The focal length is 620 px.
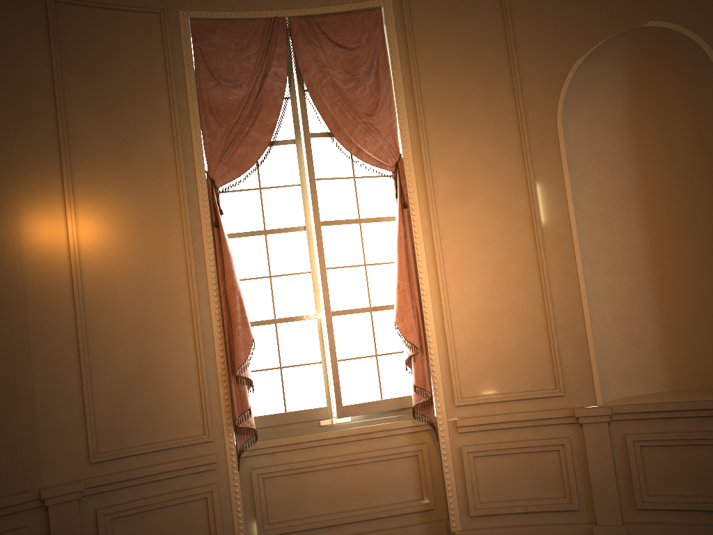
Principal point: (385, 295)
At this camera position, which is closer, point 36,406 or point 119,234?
point 36,406

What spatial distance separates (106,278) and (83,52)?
4.60 ft

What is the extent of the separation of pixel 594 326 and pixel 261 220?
7.67 ft

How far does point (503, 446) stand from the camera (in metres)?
3.96

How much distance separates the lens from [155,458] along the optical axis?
372 centimetres

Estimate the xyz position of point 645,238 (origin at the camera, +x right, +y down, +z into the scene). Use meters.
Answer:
(1.74, -0.38, 4.12)

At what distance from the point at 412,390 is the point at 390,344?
1.20ft

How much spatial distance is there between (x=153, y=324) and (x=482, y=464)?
2262 millimetres

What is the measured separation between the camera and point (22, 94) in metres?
3.59

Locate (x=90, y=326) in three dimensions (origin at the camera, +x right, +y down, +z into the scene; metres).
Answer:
(-1.74, 0.18, 3.64)

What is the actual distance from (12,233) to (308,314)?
183 cm

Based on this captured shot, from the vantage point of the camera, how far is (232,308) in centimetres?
384

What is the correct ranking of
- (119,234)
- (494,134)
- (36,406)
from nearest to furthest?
(36,406) → (119,234) → (494,134)

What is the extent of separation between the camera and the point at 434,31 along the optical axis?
418 centimetres

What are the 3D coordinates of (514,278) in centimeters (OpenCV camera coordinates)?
(84, -11, 401)

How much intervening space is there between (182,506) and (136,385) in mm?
791

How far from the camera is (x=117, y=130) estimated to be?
384 cm

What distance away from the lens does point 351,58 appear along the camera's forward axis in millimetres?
4205

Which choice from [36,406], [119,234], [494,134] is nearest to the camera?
[36,406]

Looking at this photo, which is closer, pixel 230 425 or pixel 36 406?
pixel 36 406

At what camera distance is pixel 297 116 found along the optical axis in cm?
436

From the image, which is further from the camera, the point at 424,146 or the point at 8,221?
the point at 424,146

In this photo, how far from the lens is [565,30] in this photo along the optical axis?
3926 mm
